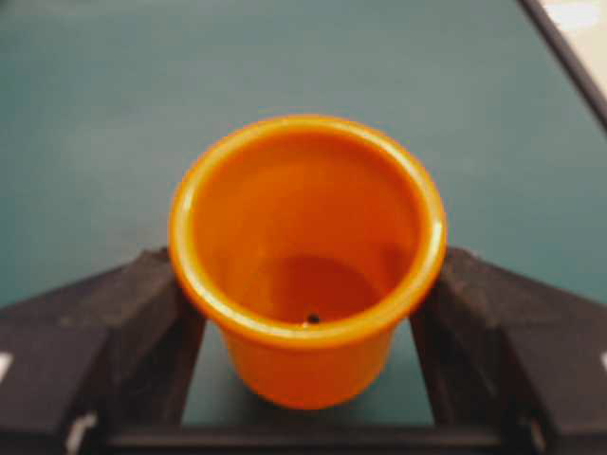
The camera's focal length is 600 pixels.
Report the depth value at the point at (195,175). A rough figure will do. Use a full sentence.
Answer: As far as I can tell, the point at (195,175) is 5 in from the camera.
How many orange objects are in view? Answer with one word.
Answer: One
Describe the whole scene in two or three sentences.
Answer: A round orange object with an open, hollow top sits between the dark jaws of a gripper. Behind it is a plain dark green surface. A dark edge crosses the upper right corner, with a pale area beyond it.
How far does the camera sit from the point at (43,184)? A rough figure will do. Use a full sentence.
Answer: Along the camera's viewing axis, the point at (43,184) is 8 in out.
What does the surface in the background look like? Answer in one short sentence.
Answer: It is a plain, dark green surface.
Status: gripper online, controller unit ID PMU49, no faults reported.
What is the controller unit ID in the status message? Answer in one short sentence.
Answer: The controller unit ID is PMU49.
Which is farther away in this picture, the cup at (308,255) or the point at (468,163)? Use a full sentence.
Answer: Ranking the cup at (308,255) and the point at (468,163) by depth, the farther comes out as the point at (468,163).
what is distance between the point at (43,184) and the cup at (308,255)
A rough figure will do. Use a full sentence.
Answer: The 3D distance between the point at (43,184) and the cup at (308,255) comes to 4 in.
